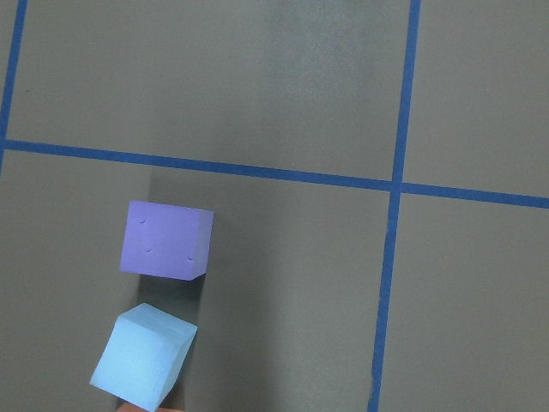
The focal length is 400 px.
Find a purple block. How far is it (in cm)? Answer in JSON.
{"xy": [166, 239], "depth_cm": 33.0}
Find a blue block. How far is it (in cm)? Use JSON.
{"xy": [140, 364], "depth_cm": 32.4}
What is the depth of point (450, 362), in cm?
37.3
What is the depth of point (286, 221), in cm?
38.7
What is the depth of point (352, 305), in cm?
38.0
